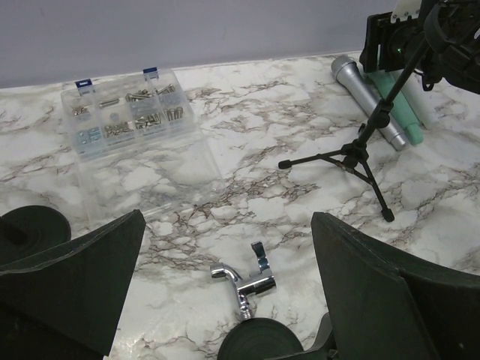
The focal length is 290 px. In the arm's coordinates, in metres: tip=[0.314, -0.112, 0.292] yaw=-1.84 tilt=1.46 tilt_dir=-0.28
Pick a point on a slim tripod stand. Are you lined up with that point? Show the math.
Slim tripod stand: pixel (355, 154)
Going straight down, the gripper lands at: (220, 314)
Offset right in the picture ≈ 0.200 m
Offset up in the picture ≈ 0.219 m
Picture right, in the arm's axes = (cos(yaw), sin(yaw)) = (cos(-1.84), sin(-1.84)) = (-0.266, -0.964)
Picture up, in the arm's axes = (-sin(yaw), cos(yaw)) = (0.964, -0.266)
Move = offset right * picture right + offset up * picture up = 0.200 * (-0.266, -0.964) + 0.219 * (0.964, -0.266) = (0.158, -0.251) m
Goal = tip + move = (0.314, -0.112) + (0.158, -0.251) = (0.472, -0.363) m
Length of the move = sqrt(0.158^2 + (-0.251)^2) = 0.297 m
Lined up (within 0.02 m)? 0.297 >= 0.02, so no
